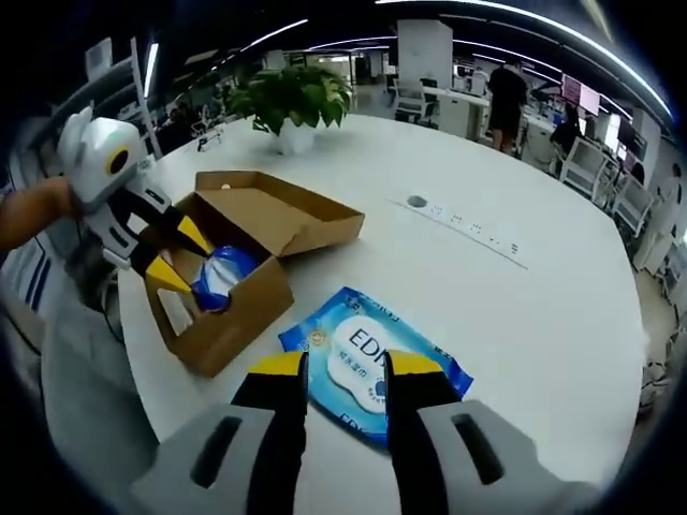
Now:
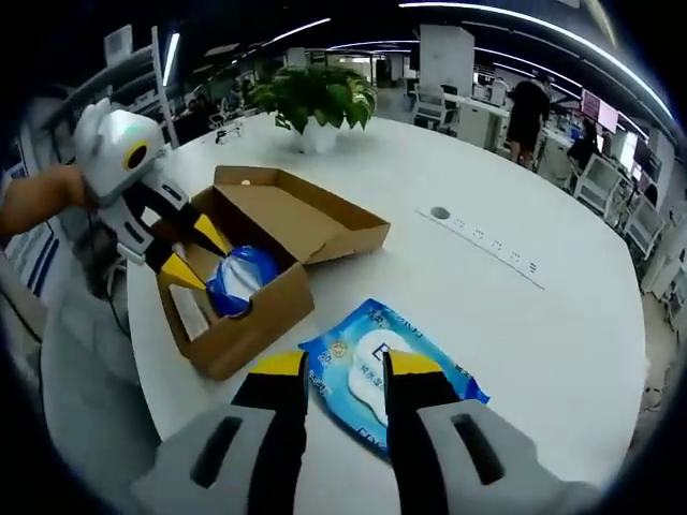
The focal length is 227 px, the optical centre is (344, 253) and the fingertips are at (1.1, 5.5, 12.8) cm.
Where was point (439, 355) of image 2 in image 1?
[417, 338]
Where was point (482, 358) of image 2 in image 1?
[465, 341]
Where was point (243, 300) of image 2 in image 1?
[223, 295]
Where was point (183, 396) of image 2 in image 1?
[175, 394]
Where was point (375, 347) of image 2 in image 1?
[352, 333]
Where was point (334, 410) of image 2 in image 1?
[315, 397]
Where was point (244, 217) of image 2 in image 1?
[224, 219]
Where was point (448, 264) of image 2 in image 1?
[425, 250]
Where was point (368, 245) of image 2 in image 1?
[344, 236]
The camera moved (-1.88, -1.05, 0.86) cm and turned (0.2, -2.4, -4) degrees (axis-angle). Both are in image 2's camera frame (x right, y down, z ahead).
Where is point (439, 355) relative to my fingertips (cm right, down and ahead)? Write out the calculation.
Same point in image 1: (417, 338)
Lens distortion: too large to triangulate
Depth ≈ 19.2 cm
Right of the camera ≈ 9.4 cm
Down from the camera ≈ 10.0 cm
From the fingertips = (right, down, depth) - fingertips = (9.4, 10.0, 19.2) - (1.1, 5.5, 12.8) = (8.3, 4.5, 6.4) cm
Would the fingertips close on that exact spot? no
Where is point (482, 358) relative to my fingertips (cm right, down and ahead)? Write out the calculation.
Same point in image 1: (465, 341)
Lens distortion: too large to triangulate
Depth ≈ 21.6 cm
Right of the camera ≈ 16.8 cm
Down from the camera ≈ 12.8 cm
From the fingertips = (right, down, depth) - fingertips = (16.8, 12.8, 21.6) - (1.1, 5.5, 12.8) = (15.7, 7.3, 8.8) cm
Would the fingertips close on that exact spot? no
